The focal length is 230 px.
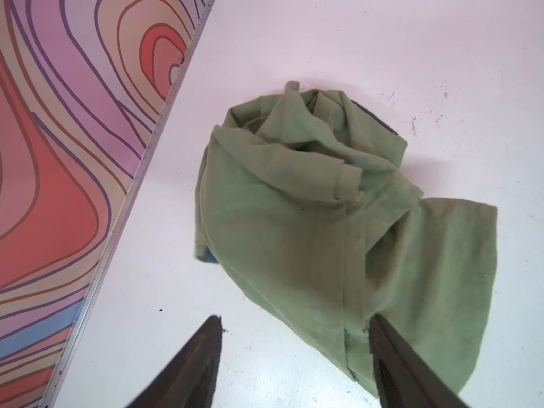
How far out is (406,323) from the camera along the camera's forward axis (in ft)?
0.476

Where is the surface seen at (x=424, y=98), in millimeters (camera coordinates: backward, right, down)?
(-242, 176, -114)

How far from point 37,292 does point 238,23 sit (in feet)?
1.338

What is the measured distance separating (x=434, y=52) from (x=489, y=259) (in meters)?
0.238

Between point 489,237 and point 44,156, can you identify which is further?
point 44,156

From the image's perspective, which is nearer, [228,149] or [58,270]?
[228,149]

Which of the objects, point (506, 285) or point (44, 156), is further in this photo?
point (44, 156)

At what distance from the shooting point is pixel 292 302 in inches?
6.03

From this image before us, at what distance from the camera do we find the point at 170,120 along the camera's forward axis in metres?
0.320

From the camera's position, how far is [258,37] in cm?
31.6

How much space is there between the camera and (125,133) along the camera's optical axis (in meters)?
0.348

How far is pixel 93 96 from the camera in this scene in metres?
0.298

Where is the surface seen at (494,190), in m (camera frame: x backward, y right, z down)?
(-0.206, 0.224, -0.012)

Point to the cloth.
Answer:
(302,211)

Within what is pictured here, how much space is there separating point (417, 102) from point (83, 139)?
40.0cm

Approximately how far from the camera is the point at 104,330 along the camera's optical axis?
0.280m

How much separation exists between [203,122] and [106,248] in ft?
0.727

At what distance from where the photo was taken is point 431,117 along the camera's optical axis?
0.236m
